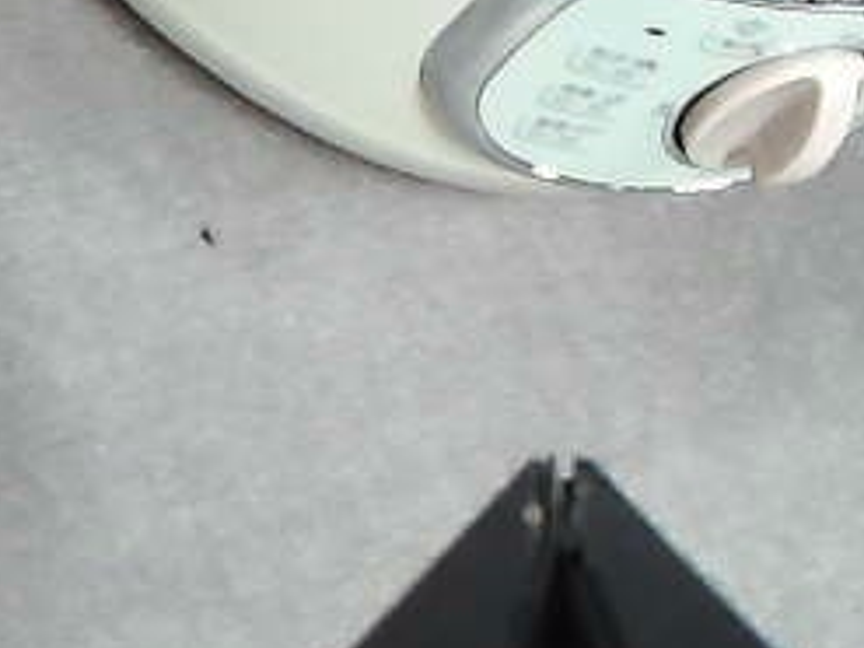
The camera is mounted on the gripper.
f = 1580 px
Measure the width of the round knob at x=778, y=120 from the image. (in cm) 3.3
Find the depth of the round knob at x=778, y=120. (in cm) 30.4
